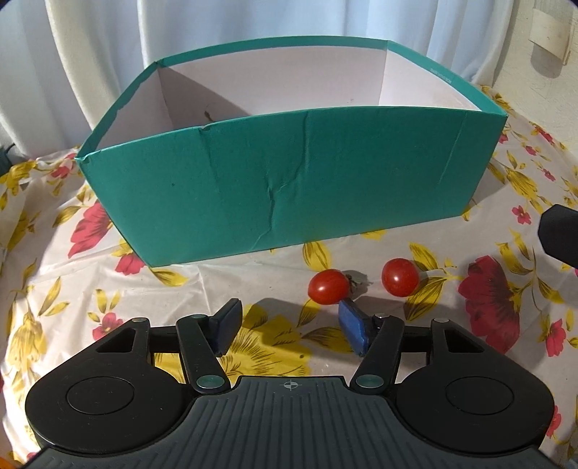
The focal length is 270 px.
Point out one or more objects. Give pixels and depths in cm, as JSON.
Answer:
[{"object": "flowered tablecloth", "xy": [90, 288], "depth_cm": 18.3}, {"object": "teal box", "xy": [289, 180], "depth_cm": 15.1}]

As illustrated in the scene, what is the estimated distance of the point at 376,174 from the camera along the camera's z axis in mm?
160

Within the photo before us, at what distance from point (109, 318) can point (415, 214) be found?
0.26 meters

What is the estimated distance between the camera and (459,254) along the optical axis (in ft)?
0.64

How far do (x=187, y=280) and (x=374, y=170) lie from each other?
0.15 metres

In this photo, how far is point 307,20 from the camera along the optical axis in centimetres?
31.3

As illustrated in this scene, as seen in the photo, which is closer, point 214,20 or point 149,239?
point 149,239

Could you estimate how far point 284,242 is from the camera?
0.655 ft

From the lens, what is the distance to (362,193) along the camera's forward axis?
0.566 feet

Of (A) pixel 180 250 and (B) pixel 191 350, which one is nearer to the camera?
(B) pixel 191 350

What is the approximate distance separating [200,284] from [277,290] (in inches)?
2.23

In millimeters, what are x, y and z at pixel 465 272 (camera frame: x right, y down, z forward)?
(142, 28, 183)

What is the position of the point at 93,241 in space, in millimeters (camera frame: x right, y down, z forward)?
(-192, 3, 214)

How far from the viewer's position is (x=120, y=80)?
0.29 m

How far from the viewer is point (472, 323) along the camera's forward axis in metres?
0.16

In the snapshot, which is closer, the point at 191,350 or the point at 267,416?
the point at 267,416

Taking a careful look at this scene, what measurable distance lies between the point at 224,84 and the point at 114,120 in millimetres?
167

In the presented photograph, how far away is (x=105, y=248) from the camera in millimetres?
208
